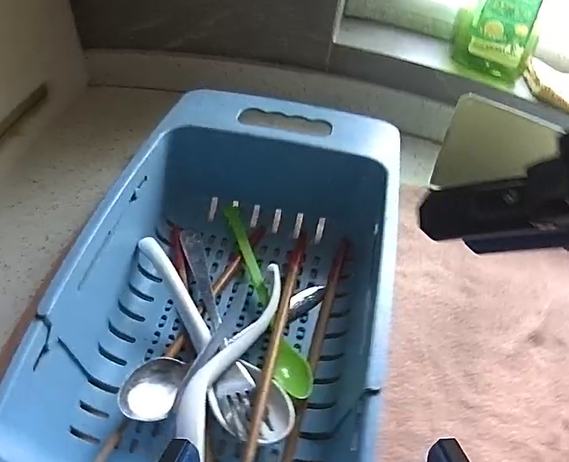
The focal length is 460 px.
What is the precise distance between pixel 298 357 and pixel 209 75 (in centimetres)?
36.1

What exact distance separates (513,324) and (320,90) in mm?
325

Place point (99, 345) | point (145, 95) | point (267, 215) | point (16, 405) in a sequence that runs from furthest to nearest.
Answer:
1. point (145, 95)
2. point (267, 215)
3. point (99, 345)
4. point (16, 405)

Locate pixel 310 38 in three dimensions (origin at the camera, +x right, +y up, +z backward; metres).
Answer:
(0.025, 0.211, -0.475)

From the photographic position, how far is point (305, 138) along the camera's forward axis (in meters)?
0.342

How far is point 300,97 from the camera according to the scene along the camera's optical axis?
1.684ft

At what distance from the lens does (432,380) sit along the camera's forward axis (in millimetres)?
269

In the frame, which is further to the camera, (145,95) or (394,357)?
(145,95)

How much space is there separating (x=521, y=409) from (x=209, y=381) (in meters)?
0.197

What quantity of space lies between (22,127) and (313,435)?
42.0 centimetres

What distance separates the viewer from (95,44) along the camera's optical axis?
0.505m

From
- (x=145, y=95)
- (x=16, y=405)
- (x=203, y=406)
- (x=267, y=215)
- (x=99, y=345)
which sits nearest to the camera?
(x=16, y=405)

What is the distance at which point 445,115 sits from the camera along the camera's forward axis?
488 mm

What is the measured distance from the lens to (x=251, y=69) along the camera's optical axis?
500 mm

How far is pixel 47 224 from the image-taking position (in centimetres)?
36.8

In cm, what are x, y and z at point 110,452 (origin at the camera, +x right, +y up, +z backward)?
(-10.6, -12.5, -23.7)

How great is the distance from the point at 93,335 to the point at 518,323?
0.290m

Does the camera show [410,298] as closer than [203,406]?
No

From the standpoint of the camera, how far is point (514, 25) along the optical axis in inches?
16.57

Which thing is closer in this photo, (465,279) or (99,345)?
(99,345)

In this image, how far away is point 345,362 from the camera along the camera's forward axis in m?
0.269

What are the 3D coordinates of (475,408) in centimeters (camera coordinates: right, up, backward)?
(11.8, -10.6, -25.3)

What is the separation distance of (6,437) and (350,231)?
0.912 ft
